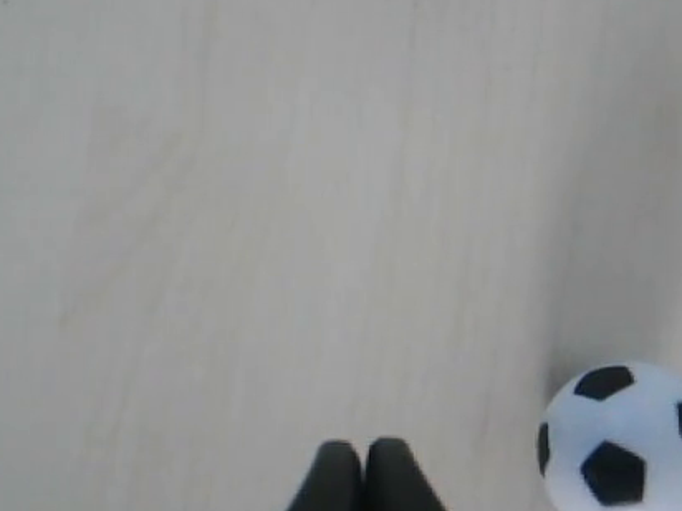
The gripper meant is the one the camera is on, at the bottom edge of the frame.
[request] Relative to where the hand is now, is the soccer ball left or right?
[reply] right
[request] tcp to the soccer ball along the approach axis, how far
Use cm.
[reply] 1.7
